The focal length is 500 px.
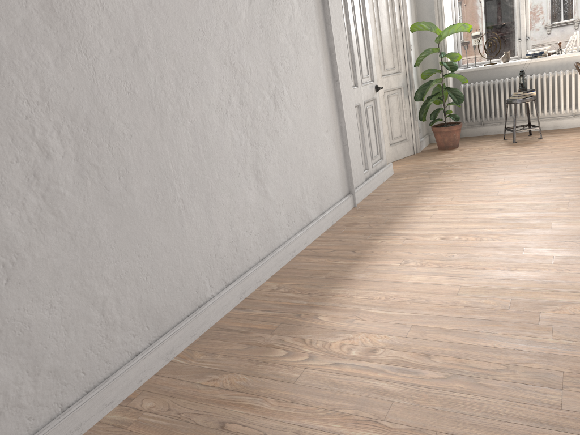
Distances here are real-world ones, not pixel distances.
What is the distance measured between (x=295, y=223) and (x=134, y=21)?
6.19 ft

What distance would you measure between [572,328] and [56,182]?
2.37 metres

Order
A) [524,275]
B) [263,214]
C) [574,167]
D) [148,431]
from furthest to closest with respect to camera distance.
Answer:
[574,167]
[263,214]
[524,275]
[148,431]

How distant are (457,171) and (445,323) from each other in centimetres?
324

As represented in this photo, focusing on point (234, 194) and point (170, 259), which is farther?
point (234, 194)

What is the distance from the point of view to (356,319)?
271 cm

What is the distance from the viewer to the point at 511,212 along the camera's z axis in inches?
153

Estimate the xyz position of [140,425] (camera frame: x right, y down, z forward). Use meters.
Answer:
(-0.64, 0.87, 2.16)

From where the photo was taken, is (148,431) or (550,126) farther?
(550,126)

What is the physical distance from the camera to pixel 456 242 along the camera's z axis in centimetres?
351

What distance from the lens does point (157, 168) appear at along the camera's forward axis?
260 cm

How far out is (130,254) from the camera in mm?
2439

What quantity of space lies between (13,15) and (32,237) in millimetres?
860

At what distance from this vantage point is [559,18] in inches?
254

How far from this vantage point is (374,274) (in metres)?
3.23

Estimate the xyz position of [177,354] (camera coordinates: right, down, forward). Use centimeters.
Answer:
(-60, 71, 268)

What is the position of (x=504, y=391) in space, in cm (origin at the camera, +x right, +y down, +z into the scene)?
(84, 67, 197)

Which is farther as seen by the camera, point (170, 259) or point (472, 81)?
point (472, 81)

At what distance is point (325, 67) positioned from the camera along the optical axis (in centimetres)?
433

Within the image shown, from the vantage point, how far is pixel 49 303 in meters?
2.06

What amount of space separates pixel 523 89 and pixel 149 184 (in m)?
5.38

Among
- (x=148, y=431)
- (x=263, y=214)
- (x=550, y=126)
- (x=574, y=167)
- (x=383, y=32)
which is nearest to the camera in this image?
(x=148, y=431)

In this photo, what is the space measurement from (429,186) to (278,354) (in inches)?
122
